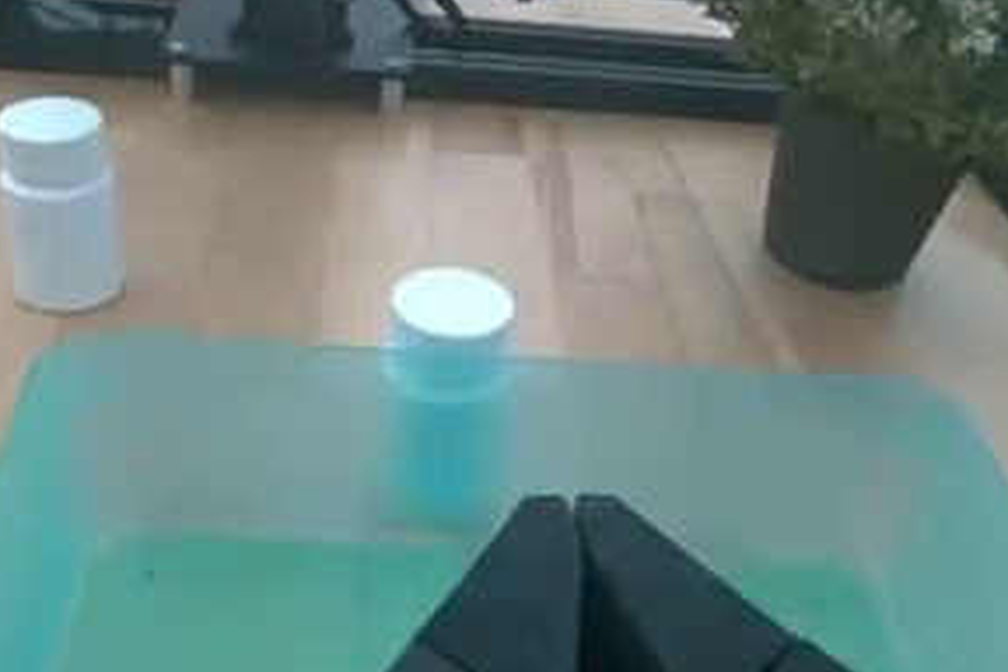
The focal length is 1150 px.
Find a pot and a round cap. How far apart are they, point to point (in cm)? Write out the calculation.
Pot: pixel (862, 183), depth ~ 45.6 cm
Round cap: pixel (54, 155), depth ~ 38.8 cm
Difference across the image ~ 29.9 cm
Depth difference = 45.6 - 38.8 = 6.8 cm
Total distance = sqrt(difference across the image**2 + depth difference**2) = sqrt(29.9**2 + 6.8**2) = 30.7 cm
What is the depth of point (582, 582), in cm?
9.1
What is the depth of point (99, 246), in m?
0.42
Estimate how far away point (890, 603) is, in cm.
34.0
